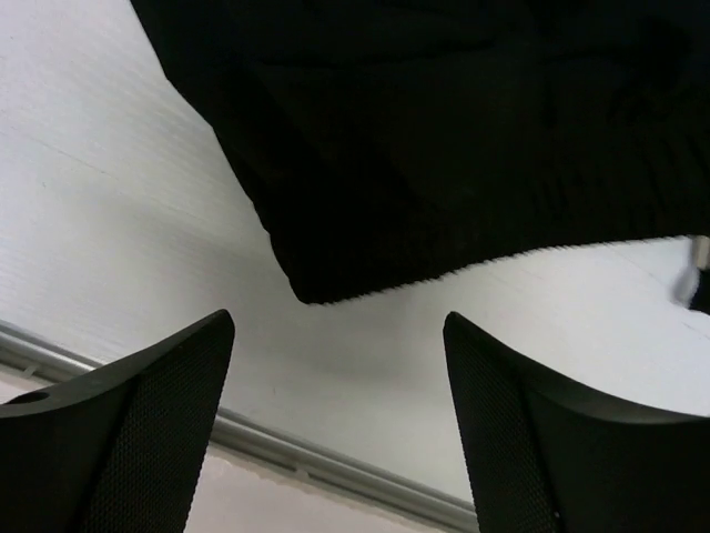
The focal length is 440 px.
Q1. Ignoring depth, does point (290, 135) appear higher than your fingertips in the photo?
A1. Yep

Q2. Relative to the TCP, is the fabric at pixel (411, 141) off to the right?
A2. Yep

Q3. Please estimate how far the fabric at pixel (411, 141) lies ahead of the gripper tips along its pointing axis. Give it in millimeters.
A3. 39

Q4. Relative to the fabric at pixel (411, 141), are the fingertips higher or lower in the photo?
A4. Lower

